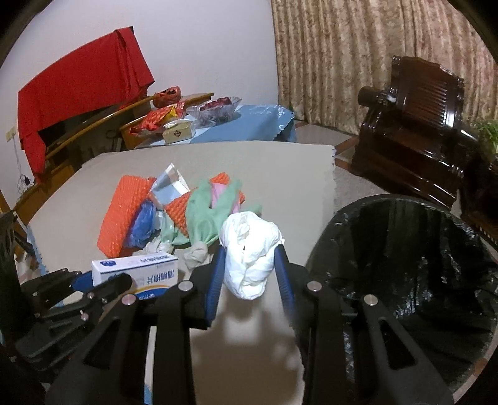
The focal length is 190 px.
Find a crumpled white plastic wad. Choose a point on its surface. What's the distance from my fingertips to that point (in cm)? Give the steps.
Where the fingertips would meet: pixel (251, 256), depth ≈ 12.9 cm
Crumpled white plastic wad: pixel (252, 259), depth ≈ 11.9 cm
Forward = object depth - fingertip depth = 11.9 - 12.9 = -1.0 cm
Right of the fingertips ≈ 0.0 cm
Down from the fingertips ≈ -0.1 cm
Distance = sqrt(forward^2 + right^2 + down^2) = sqrt((-1.0)^2 + 0.0^2 + (-0.1)^2) = 1.0 cm
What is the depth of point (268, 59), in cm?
195.5
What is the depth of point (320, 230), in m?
0.278
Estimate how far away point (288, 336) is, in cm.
16.7
